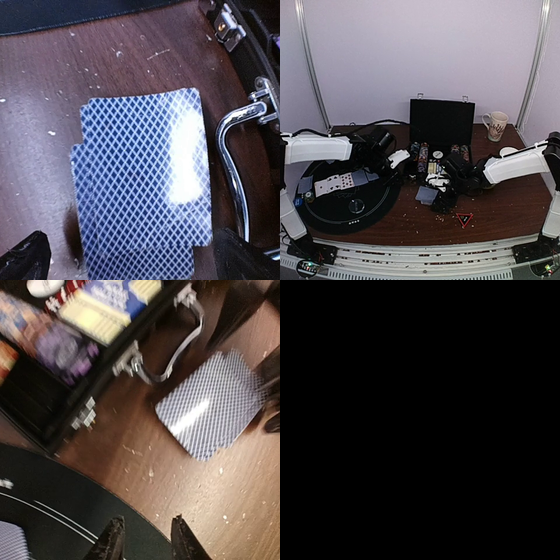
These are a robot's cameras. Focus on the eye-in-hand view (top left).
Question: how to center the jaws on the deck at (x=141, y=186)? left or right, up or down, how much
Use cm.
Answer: 0.5 right / 2.7 up

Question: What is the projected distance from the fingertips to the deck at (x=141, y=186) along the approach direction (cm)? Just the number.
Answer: 1.6

